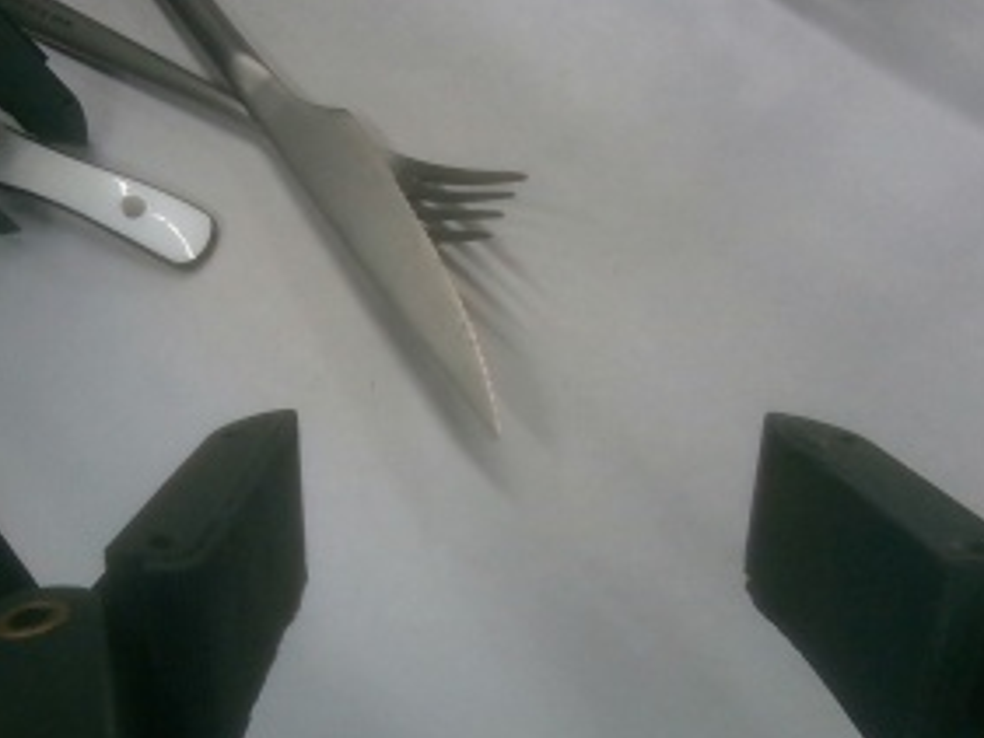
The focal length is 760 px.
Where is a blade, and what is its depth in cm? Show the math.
Pixel: (337, 162)
Opposite edges: (363, 264), (417, 226)
Apparent size = sqrt((417 - 363)^2 + (264 - 226)^2) = 66 px
Actual size: about 1.6 cm
Distance from the camera = focal length * actual size / apparent size = 760 * 1.6 / 66 = 18.4 cm
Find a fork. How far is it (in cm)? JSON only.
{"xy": [446, 190], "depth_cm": 19.8}
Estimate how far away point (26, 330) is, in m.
0.201
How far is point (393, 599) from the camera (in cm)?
17.2
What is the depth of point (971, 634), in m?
0.067
